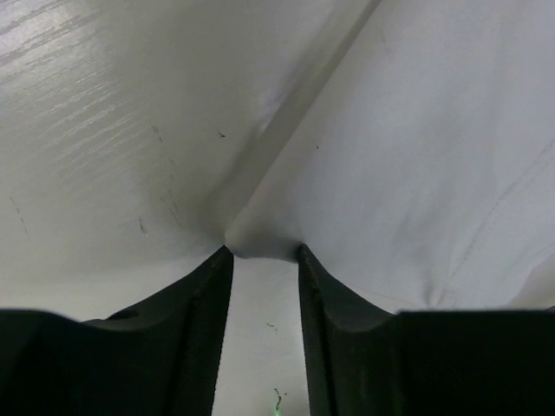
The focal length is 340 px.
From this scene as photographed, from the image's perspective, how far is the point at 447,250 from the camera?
0.20 m

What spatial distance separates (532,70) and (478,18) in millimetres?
39

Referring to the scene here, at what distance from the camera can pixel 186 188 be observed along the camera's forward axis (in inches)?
5.10

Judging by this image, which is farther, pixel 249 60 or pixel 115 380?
pixel 249 60

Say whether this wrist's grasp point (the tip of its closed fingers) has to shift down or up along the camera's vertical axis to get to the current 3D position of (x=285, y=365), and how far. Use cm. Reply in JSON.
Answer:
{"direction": "down", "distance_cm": 9.0}

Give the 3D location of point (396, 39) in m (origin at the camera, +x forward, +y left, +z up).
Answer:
(0.115, -0.040, 0.058)

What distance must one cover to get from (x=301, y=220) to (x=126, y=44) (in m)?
0.10

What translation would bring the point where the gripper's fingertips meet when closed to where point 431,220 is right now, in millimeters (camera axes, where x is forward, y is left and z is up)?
(29, -87, 12)

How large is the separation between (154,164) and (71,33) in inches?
1.76

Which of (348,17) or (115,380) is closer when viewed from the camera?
(115,380)

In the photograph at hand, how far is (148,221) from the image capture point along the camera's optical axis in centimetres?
13.4

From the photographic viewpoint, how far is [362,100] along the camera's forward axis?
0.13 m

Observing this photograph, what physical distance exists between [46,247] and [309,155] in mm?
107

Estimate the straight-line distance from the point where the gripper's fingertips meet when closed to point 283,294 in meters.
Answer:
0.05

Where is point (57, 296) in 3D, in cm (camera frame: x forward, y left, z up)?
(14.5, 9.5, -3.7)

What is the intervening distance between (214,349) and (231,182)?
0.06 m

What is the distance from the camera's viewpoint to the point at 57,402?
35 mm

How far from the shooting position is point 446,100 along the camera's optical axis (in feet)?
0.44

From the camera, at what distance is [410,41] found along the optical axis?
4.58 inches

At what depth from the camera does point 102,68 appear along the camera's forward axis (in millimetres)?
98

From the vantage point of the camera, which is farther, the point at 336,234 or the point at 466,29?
the point at 336,234

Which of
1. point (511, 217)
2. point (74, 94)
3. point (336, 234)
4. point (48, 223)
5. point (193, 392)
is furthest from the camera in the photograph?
point (511, 217)

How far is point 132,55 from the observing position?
0.10m

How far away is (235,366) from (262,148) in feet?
0.51

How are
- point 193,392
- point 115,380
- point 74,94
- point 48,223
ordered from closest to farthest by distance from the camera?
point 115,380 < point 193,392 < point 74,94 < point 48,223

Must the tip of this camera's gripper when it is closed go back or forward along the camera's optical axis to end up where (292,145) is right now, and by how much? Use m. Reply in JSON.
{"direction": "back", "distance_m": 0.020}

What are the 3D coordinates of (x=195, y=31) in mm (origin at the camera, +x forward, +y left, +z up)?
(99, 24, 52)
